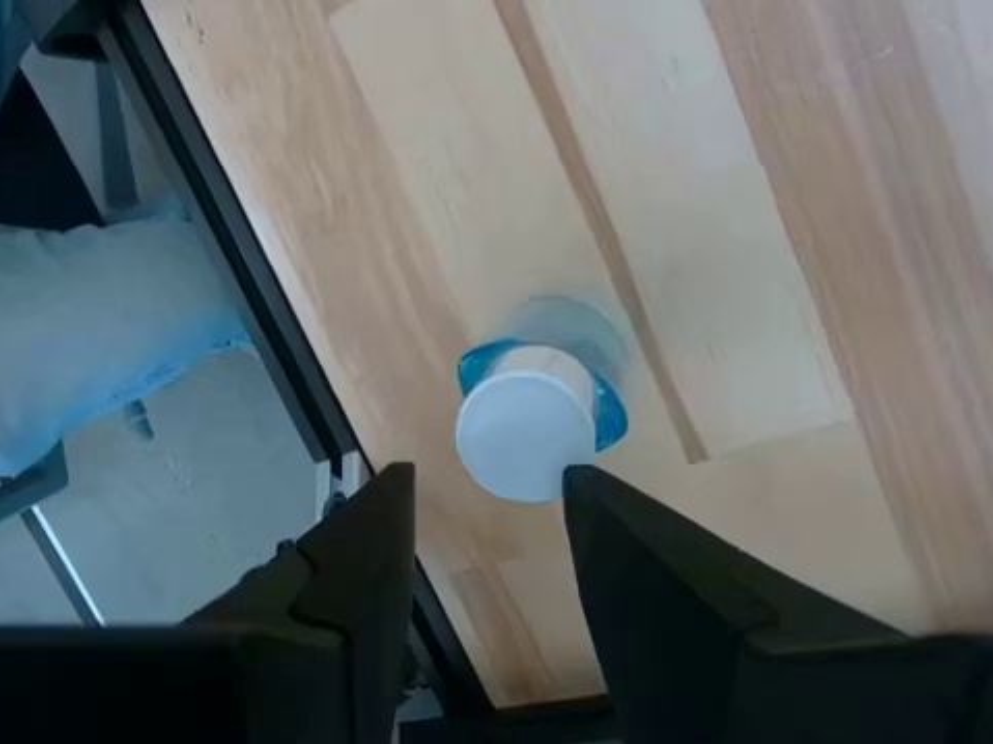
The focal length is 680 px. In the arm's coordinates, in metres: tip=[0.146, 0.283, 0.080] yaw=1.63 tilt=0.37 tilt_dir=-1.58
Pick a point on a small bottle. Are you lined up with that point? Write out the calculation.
Small bottle: at (525, 421)
Spot straight below the gripper: (517, 451)
Error right in the picture ≈ 0.001 m
Error up in the picture ≈ 0.006 m
Picture right, in the arm's axes = (cos(yaw), sin(yaw)) = (cos(1.63), sin(1.63)) = (-0.059, 0.998)
Picture up, in the arm's axes = (-sin(yaw), cos(yaw)) = (-0.998, -0.059)
Move = error right × picture right + error up × picture up = 0.001 × (-0.059, 0.998) + 0.006 × (-0.998, -0.059) = (-0.006, 0.001) m
Goal = tip + move = (0.146, 0.283) + (-0.006, 0.001) = (0.140, 0.284) m
Distance to move = √((-0.006)² + 0.001²) = 0.006 m
Lined up (within 0.02 m)? 0.006 < 0.02, so yes
